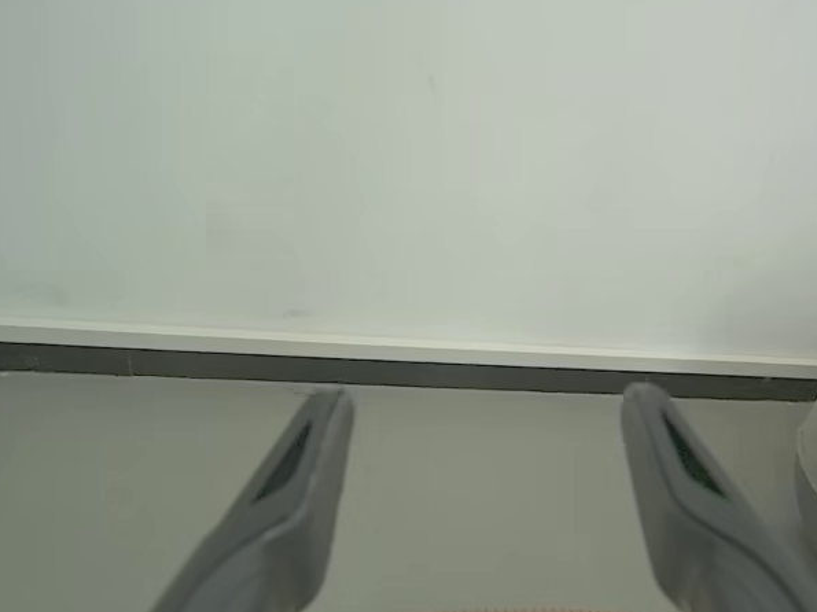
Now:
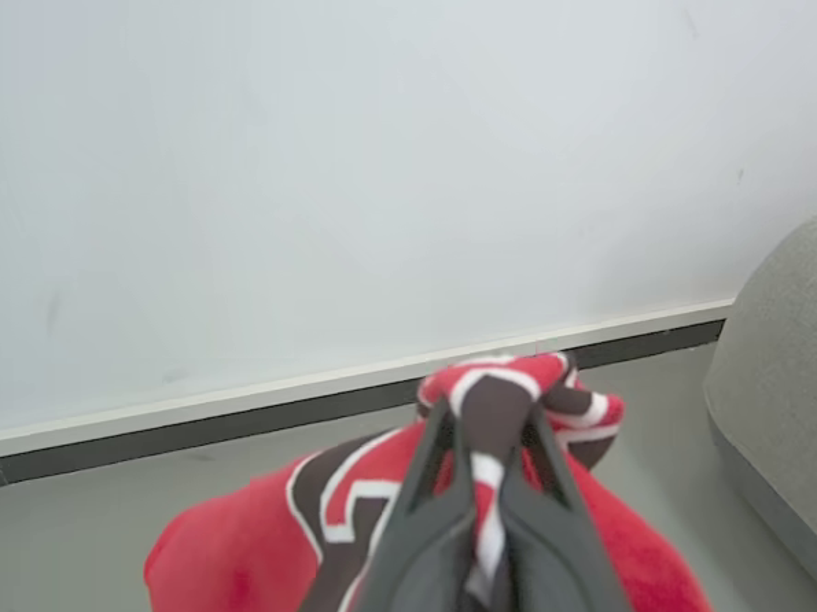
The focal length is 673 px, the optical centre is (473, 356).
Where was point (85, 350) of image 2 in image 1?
[228, 270]
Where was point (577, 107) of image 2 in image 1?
[727, 137]
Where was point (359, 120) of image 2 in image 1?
[519, 108]
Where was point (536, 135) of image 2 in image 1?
[681, 155]
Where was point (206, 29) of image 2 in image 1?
[404, 0]
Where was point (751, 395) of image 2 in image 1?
out of view
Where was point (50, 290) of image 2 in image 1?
[213, 208]
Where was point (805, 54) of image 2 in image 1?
out of view
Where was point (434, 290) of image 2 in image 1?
[550, 285]
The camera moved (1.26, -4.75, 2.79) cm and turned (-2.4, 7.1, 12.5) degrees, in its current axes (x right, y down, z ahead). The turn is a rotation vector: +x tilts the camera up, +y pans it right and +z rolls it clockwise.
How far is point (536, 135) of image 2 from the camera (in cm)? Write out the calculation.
In image 1: (681, 155)
Lens distortion: small
Without the rotation = (681, 155) rotated by (2.4, -7.1, -12.5) degrees = (545, 99)
Disparity in y = 99 - 135 = -36 px
Pixels from centre = 99 - 356 = -257 px
Depth = (focal length · move down - pixels from centre · move ahead) / disparity = (673 · (-4.75) - (-257) · 2.79) / (-36) = (-3196.75 - (-717.03)) / (-36) = -2479.72 / (-36) = 68.9 cm
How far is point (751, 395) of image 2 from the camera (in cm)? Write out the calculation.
In image 1: out of view, so can't triangulate
Estimated depth ≈ 62.1 cm
